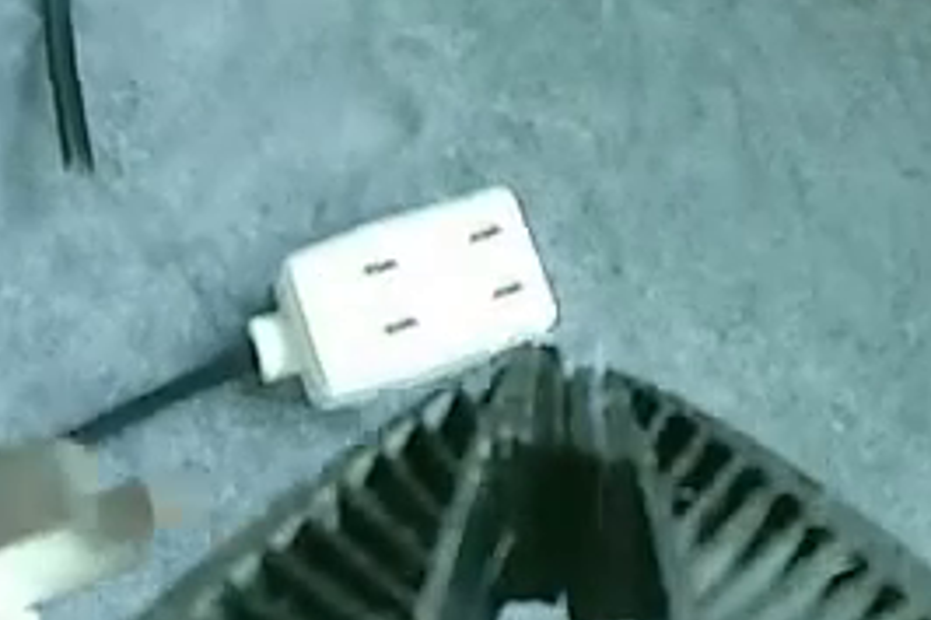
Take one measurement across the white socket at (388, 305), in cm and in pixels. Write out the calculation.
Real span ≈ 5.4 cm
Edges: (261, 348), (536, 257)
Span in the image = √((536 − 261)² + (348 − 257)²) = 290 px
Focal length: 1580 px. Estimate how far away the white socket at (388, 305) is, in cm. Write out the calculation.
Distance from the camera = focal length × real span ÷ span in the image = 1580 × 5.4 ÷ 290 = 29.4 cm
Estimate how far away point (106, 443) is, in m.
0.29
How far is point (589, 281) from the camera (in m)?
0.34
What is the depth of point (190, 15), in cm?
32.2
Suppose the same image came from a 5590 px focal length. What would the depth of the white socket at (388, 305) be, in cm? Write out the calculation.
Distance from the camera = focal length × real span ÷ span in the image = 5590 × 5.4 ÷ 290 = 104.1 cm
